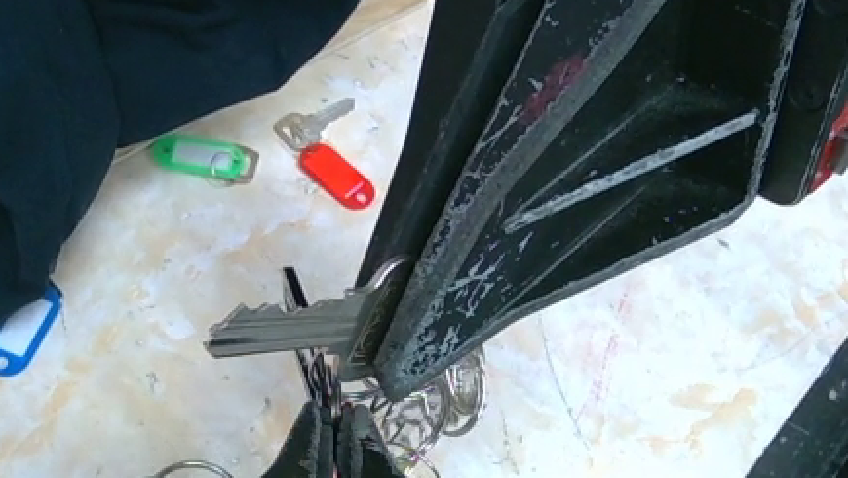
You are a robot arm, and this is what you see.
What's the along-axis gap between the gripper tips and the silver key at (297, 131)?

~11.0 in

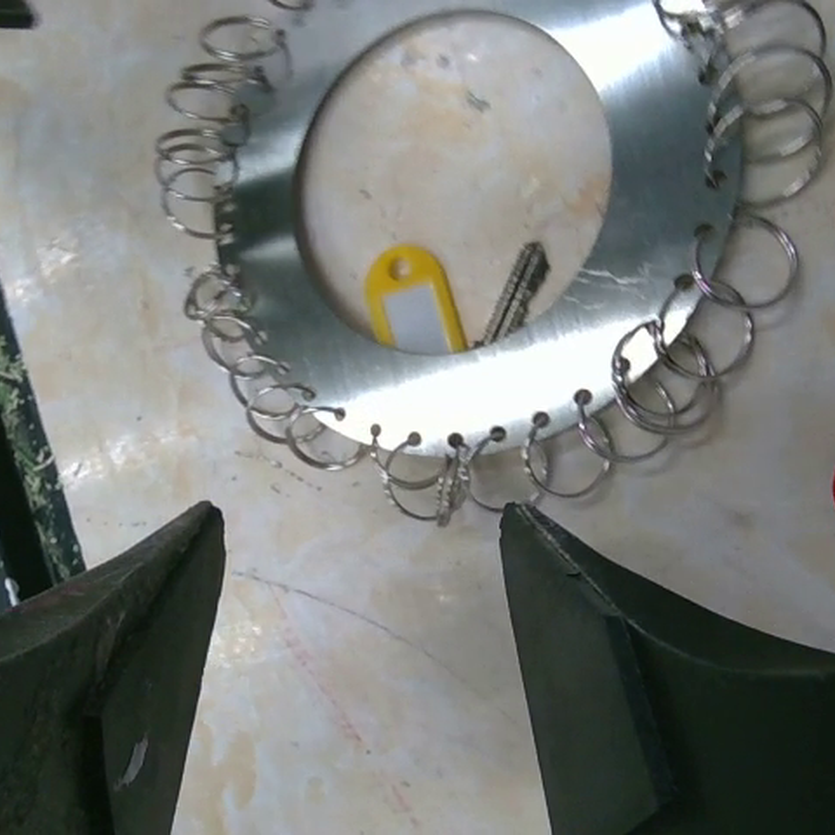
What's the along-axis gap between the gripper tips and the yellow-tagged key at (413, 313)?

~2.4 in

